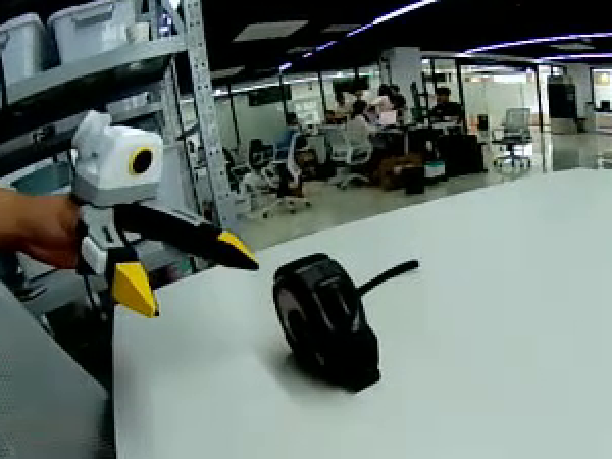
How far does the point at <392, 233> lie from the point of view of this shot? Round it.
0.7 meters.
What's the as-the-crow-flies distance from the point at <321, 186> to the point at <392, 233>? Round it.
4.9 meters.
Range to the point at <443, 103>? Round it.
5.4 meters.
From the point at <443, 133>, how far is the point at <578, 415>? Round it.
5.3 meters.
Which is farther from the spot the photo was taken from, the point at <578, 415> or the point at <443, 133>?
The point at <443, 133>.
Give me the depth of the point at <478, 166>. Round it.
4.9 meters.
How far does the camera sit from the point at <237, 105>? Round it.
5.9 meters.
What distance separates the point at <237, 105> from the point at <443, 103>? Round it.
2.8 meters.
